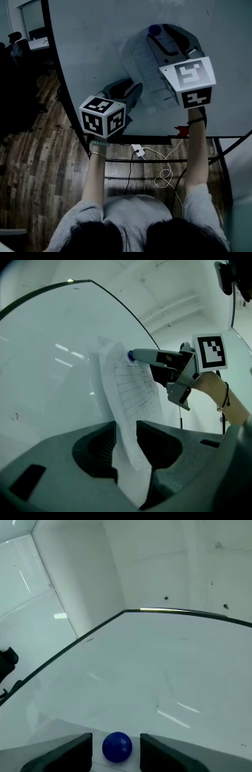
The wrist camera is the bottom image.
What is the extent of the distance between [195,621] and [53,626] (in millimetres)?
2539

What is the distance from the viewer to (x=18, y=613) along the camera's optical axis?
1708 millimetres

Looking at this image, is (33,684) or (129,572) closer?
(33,684)

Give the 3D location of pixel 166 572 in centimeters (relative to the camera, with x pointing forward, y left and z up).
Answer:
(218.0, -76.9, 140.1)

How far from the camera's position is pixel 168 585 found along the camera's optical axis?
2.310 meters

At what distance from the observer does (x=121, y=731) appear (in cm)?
10.8

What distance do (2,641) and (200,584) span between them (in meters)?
3.458

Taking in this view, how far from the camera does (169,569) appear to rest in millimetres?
2125

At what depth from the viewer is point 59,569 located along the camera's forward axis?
2075 mm

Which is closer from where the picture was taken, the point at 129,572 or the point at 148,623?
the point at 148,623

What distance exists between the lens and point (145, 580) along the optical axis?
256.7 cm

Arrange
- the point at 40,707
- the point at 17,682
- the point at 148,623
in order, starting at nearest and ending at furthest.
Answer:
the point at 40,707, the point at 148,623, the point at 17,682

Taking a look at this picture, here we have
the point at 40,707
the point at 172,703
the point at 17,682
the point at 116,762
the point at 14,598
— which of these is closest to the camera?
the point at 116,762

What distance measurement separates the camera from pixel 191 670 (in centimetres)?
16.5

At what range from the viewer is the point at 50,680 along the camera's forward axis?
21.4 centimetres

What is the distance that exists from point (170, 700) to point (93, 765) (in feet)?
0.363

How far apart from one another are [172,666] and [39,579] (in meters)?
2.691

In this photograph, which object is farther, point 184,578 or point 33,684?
point 184,578

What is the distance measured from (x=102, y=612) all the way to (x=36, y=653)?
1.751m

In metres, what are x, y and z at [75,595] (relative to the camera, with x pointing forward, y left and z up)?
(2.428, 1.027, 1.082)

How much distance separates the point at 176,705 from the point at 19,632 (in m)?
2.559

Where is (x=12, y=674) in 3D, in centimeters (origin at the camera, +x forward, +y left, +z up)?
(168.3, 211.9, -41.8)

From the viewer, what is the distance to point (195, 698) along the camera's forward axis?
0.411 feet
